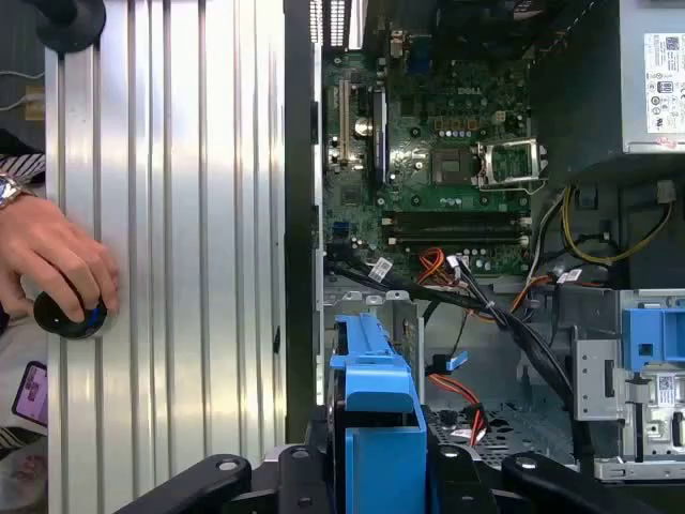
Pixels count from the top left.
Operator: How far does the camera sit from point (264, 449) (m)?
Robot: 0.475 m
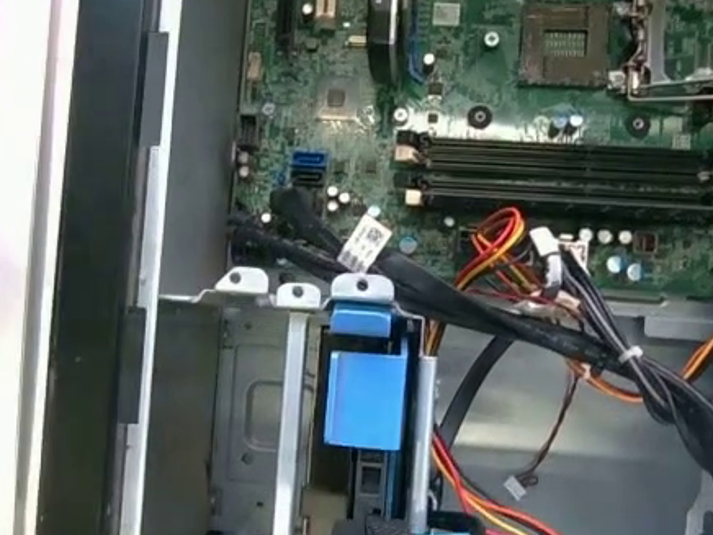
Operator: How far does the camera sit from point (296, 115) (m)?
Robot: 0.332 m
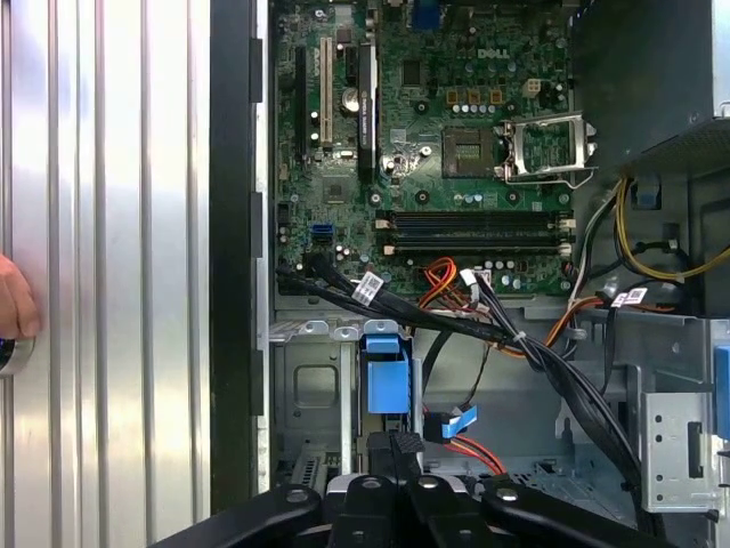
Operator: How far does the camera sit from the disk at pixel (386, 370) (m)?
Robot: 0.231 m
